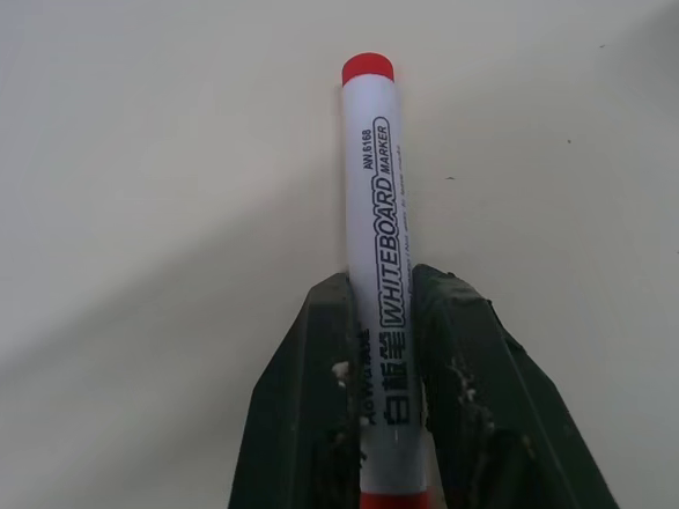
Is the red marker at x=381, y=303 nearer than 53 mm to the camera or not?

Nope.

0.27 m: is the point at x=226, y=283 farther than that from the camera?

Nope.

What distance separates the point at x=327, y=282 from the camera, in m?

Roughly 0.090 m.

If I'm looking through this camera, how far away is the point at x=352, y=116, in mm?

Roughly 109 mm.

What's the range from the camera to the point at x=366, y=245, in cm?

That's 9.7 cm.

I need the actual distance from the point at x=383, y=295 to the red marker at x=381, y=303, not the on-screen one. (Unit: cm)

About 0.2 cm, straight-line.

